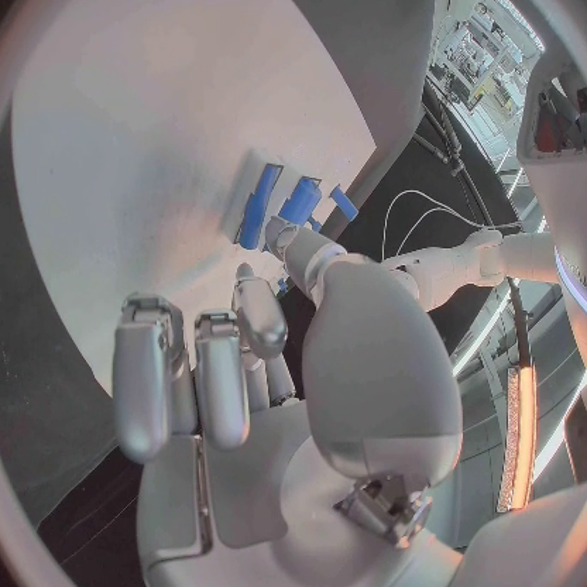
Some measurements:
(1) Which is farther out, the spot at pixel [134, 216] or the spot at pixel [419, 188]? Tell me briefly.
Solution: Probably the spot at pixel [419, 188].
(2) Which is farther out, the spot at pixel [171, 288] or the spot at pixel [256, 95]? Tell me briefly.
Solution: Probably the spot at pixel [171, 288].
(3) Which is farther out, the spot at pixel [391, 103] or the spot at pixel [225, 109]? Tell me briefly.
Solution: Probably the spot at pixel [391, 103].
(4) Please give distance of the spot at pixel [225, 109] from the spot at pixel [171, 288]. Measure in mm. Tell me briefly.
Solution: ~105 mm
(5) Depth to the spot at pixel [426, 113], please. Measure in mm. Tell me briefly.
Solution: It's about 501 mm away.
